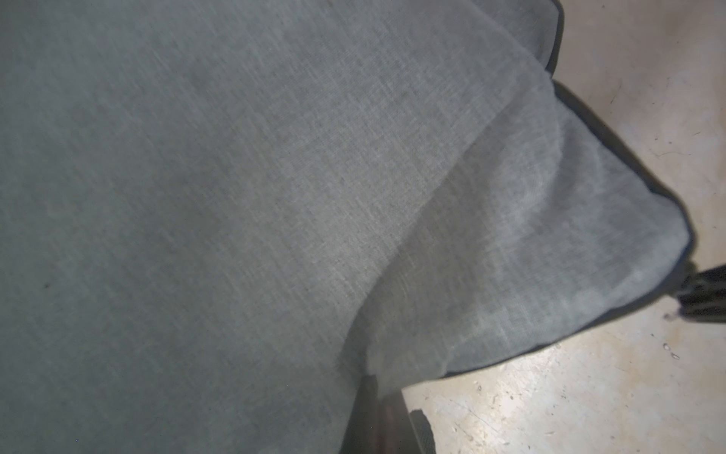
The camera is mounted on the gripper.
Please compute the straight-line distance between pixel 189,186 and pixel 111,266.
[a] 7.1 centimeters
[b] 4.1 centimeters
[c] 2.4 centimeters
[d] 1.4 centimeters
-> b
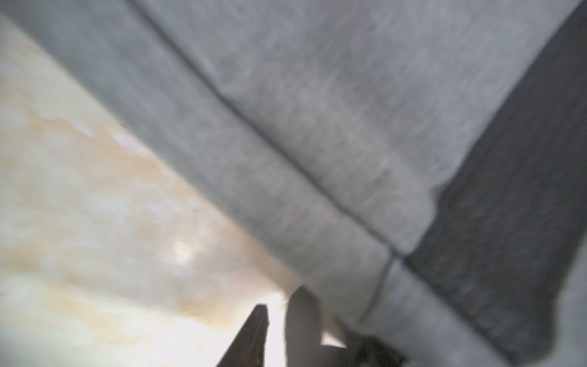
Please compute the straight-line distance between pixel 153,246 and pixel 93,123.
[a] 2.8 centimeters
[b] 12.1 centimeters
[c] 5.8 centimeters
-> c
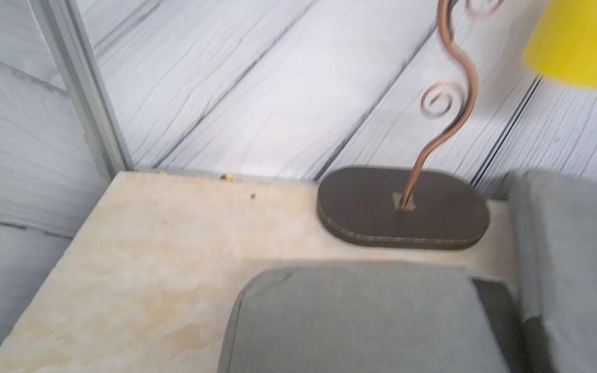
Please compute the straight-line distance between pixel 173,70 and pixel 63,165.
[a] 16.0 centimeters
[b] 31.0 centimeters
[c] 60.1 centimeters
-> a
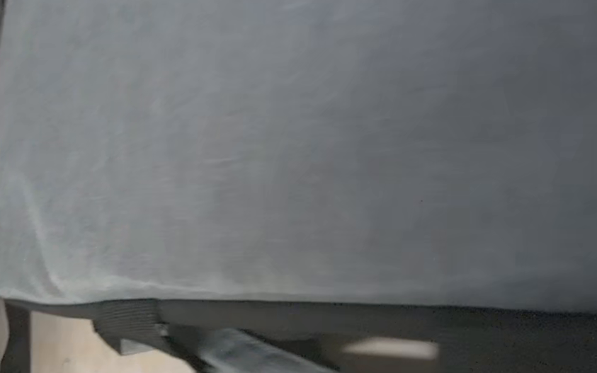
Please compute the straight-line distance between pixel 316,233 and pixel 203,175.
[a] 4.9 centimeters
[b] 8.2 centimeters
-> a
